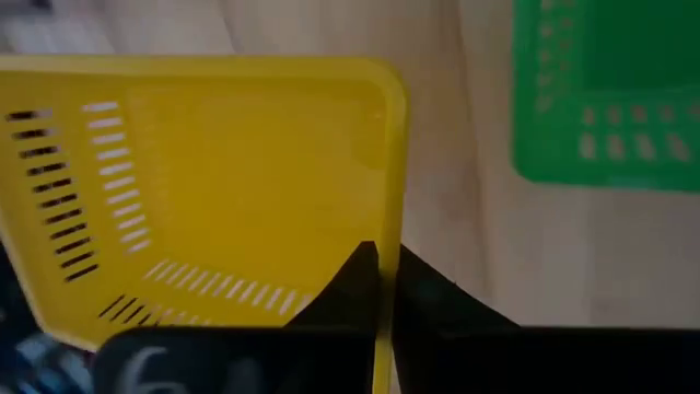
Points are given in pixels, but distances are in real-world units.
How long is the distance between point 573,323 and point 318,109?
0.552ft

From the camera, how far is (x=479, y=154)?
0.552ft

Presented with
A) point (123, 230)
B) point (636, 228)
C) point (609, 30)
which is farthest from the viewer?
point (123, 230)

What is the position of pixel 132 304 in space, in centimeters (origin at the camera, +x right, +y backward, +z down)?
(-10.3, -16.4, 4.9)

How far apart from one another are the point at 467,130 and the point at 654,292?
110 millimetres

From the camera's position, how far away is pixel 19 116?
0.135 meters

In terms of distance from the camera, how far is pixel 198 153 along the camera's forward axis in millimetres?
165

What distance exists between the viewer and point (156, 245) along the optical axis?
186 mm

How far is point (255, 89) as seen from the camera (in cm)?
14.6

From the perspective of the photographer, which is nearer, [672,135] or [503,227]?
[672,135]

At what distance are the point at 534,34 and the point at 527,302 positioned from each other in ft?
0.438

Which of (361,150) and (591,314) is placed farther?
(591,314)

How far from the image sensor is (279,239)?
0.167m

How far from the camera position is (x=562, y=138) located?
0.484ft

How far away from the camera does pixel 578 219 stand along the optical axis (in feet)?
0.520

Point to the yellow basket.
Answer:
(385, 224)

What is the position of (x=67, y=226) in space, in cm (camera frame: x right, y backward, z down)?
(-12.6, -15.5, 1.2)

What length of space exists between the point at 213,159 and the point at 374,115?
0.259 feet
